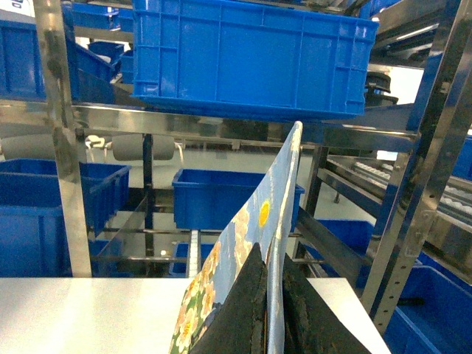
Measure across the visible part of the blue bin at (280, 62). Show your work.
Physical size ≈ 39.4 cm
Edges: (135, 50), (366, 70)
Apparent size = √((366 − 135)² + (70 − 50)²) = 232 px
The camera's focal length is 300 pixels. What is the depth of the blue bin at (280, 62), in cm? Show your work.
Depth = focal length × physical size / apparent size = 300 × 39.4 / 232 = 50.9 cm
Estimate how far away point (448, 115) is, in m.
0.579
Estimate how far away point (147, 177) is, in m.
1.204
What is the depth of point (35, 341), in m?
0.478
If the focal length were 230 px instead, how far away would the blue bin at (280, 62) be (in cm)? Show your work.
Depth = focal length × physical size / apparent size = 230 × 39.4 / 232 = 39.1 cm
